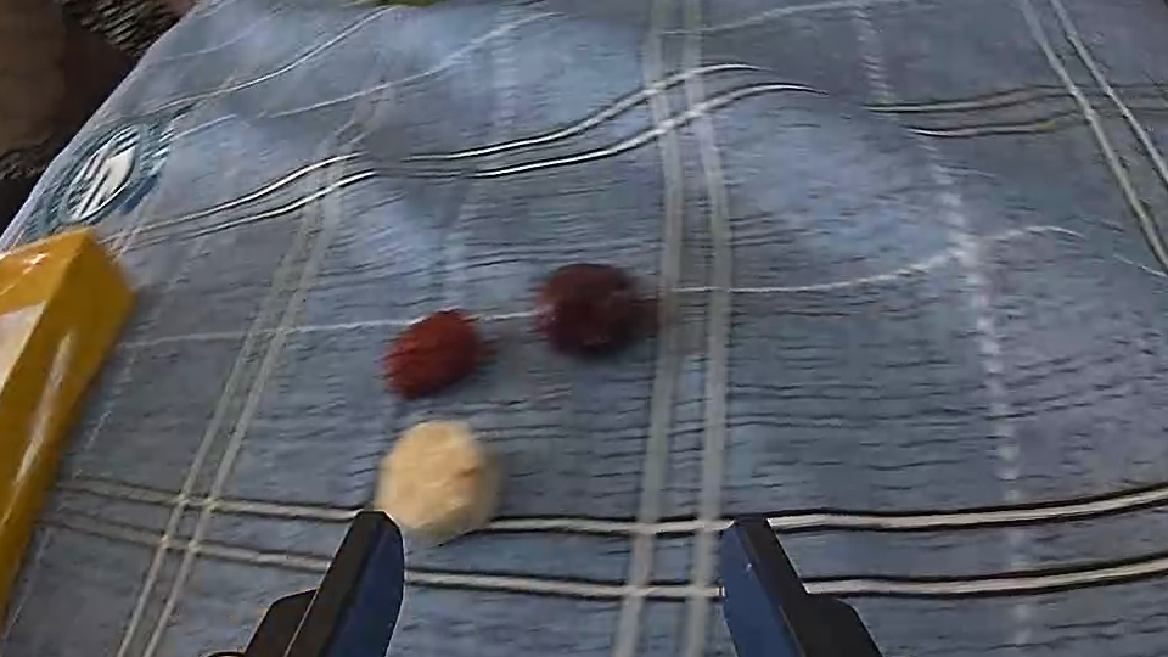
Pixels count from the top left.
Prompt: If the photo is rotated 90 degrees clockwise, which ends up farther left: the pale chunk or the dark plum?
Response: the pale chunk

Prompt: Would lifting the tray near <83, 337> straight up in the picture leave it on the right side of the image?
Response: no

